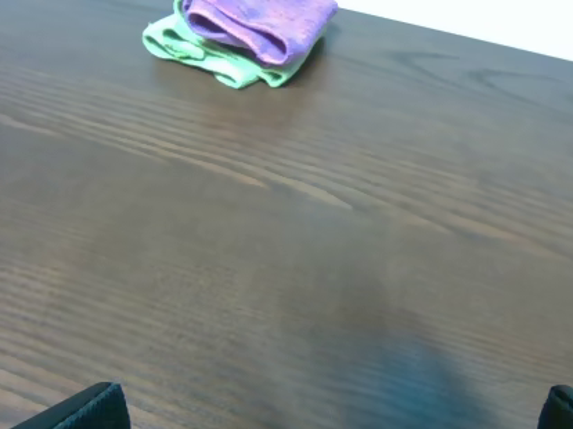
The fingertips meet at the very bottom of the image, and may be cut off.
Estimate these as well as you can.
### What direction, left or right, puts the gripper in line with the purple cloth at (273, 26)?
That's left.

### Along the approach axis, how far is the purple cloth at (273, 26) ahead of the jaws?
Approximately 0.35 metres.

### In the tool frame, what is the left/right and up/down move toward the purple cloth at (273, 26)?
Shift 0.05 metres left and 0.07 metres up.

